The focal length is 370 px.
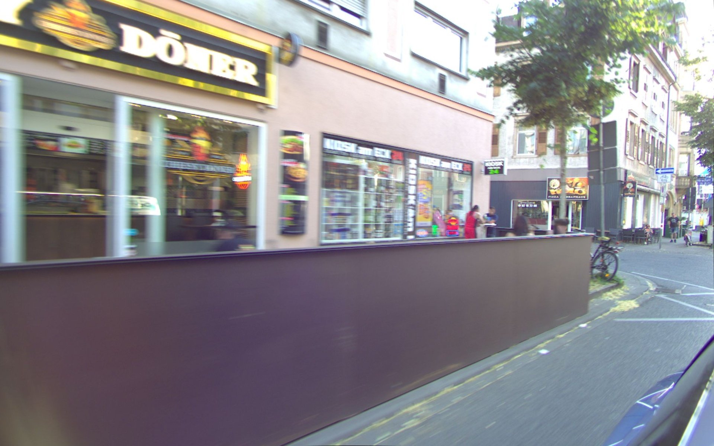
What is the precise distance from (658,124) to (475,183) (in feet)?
76.0

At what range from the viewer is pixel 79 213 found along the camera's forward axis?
341 inches

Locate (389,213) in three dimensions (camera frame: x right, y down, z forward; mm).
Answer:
(920, -130, 9210)

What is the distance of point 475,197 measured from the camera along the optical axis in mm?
11561

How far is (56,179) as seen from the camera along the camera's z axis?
858 cm

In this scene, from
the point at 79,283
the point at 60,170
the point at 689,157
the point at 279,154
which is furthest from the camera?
the point at 689,157

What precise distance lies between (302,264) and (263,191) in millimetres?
1632

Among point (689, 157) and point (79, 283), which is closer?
point (79, 283)

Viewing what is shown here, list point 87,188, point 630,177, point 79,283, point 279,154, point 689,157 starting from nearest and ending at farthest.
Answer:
point 79,283 → point 279,154 → point 87,188 → point 630,177 → point 689,157

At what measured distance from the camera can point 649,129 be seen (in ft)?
81.3

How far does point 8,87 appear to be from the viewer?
15.1ft

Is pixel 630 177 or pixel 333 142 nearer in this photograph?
pixel 333 142

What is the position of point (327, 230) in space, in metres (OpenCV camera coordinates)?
(-0.54, 0.26, 8.09)

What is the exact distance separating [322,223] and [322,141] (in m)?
1.67

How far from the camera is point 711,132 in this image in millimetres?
22987

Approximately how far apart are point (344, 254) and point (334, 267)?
1.42ft

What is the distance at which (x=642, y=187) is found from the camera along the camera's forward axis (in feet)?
78.4

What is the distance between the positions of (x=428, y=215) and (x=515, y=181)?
16.1 meters

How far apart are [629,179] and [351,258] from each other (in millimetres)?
20791

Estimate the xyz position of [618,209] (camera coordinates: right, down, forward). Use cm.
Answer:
(1540, -55, 2136)

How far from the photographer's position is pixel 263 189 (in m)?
6.93

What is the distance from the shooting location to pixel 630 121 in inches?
857

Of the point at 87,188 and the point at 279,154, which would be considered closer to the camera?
the point at 279,154
